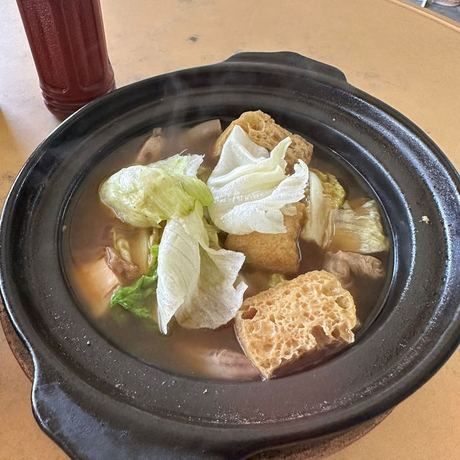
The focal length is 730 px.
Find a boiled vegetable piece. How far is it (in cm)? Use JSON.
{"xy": [254, 186], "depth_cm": 38.7}
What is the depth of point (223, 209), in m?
0.385
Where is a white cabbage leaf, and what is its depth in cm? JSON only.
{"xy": [195, 276], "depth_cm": 36.2}
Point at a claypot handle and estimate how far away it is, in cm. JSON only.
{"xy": [291, 62], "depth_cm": 43.6}
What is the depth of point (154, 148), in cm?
41.7
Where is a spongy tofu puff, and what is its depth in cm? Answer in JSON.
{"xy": [295, 320], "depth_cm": 34.6}
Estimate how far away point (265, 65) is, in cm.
42.6
